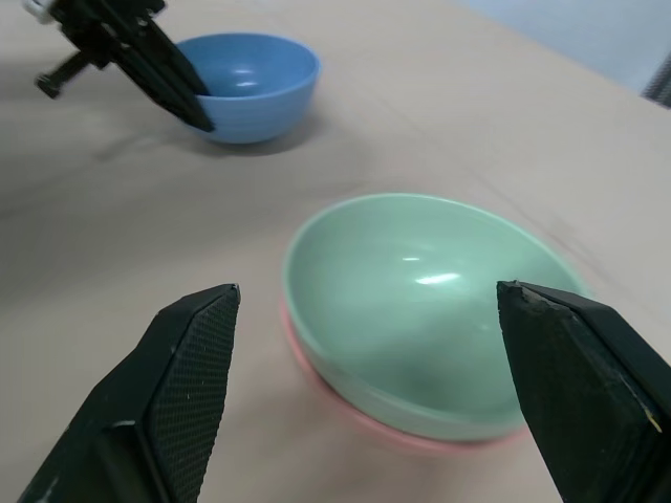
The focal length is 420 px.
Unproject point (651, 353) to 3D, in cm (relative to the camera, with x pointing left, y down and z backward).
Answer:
(-5.1, 1.6, -6.5)

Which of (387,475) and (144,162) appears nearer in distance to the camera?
(387,475)

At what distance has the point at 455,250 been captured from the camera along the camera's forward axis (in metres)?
0.233

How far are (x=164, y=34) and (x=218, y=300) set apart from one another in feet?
0.836

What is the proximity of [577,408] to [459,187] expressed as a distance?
11.78 inches

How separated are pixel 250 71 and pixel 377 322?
9.91 inches

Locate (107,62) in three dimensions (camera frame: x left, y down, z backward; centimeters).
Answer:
(14.4, -12.2, -26.4)

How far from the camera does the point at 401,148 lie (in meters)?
0.377

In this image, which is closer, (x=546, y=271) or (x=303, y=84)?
(x=546, y=271)

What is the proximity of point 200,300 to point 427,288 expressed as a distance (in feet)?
0.551

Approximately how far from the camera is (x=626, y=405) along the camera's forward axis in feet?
0.191

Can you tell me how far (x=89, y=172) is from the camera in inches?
11.63

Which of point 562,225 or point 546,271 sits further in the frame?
point 562,225

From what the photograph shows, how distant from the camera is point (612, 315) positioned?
0.240ft

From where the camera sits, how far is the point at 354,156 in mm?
355

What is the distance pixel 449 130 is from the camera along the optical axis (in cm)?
41.3

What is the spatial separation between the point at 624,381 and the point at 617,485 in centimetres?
1.5

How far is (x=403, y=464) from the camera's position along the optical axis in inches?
6.62

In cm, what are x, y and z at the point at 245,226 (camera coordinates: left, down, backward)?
(5.7, -1.6, -27.9)

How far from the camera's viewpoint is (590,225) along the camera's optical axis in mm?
333

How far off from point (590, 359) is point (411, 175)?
29.8cm

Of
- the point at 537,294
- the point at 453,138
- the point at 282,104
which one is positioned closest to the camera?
the point at 537,294

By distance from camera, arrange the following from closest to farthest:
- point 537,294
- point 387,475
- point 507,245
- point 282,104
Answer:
point 537,294 → point 387,475 → point 507,245 → point 282,104
